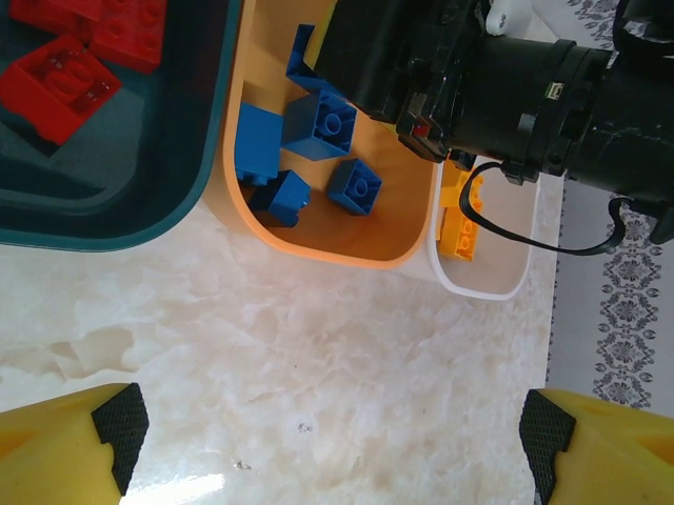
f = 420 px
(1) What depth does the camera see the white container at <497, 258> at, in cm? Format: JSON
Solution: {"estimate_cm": 41.2}
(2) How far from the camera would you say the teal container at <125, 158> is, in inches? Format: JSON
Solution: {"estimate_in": 8.9}
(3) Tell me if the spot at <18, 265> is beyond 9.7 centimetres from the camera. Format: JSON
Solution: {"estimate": true}
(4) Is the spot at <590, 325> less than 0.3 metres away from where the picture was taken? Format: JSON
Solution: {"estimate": false}
